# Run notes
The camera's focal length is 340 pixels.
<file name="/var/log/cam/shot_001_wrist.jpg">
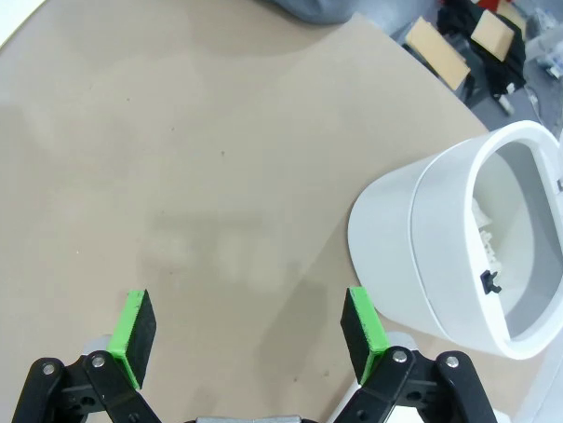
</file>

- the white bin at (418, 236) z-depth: 0.177 m.
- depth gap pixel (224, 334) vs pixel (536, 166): 0.057 m.
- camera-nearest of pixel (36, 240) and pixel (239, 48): Pixel (36, 240).
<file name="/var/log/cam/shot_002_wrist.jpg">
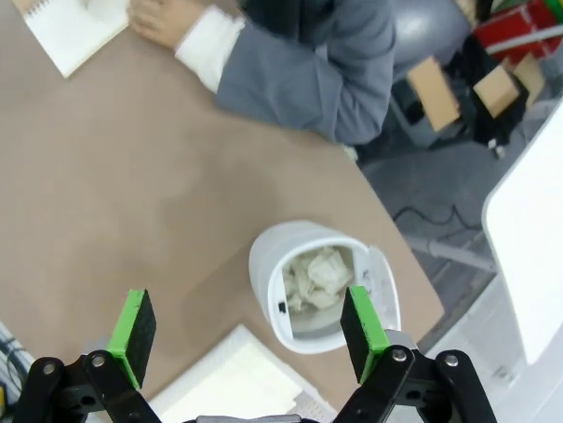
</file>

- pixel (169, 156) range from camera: 0.431 m.
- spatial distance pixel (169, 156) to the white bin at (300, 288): 0.247 m.
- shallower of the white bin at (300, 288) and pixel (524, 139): The white bin at (300, 288).
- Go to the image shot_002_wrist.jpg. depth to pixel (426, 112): 1.051 m.
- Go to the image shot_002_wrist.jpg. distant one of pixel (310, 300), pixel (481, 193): Pixel (481, 193).
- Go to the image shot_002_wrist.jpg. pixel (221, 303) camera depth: 0.472 m.
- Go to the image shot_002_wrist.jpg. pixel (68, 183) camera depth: 0.399 m.
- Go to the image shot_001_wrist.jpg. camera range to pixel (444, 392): 0.083 m.
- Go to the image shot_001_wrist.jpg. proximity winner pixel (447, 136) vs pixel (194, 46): Pixel (194, 46).
